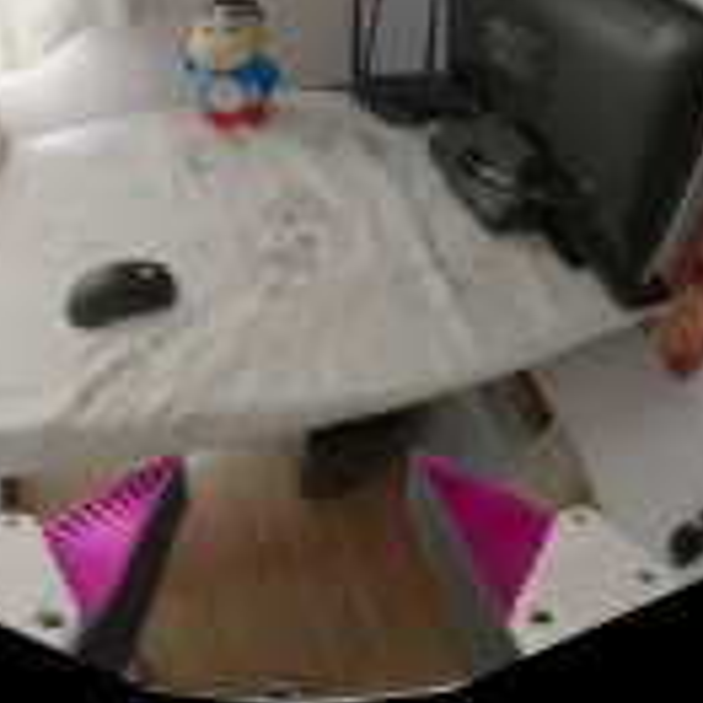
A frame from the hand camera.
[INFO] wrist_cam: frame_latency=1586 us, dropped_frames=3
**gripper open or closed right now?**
Open, jaws apart

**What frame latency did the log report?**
The log reported a frame latency of 1586 us.

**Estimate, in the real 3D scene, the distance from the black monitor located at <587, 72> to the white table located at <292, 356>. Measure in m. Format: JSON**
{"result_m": 0.439}

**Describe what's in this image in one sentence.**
A gripper with pink ribbed pads faces a cloth-covered desk holding a black mouse, a cartoon boy figurine in blue and red, and the back of a black monitor.

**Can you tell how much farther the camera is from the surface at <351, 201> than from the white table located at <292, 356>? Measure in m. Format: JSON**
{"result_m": 0.146}

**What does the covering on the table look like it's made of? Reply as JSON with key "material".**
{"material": "fabric"}

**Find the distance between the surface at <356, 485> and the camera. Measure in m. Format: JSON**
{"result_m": 1.233}

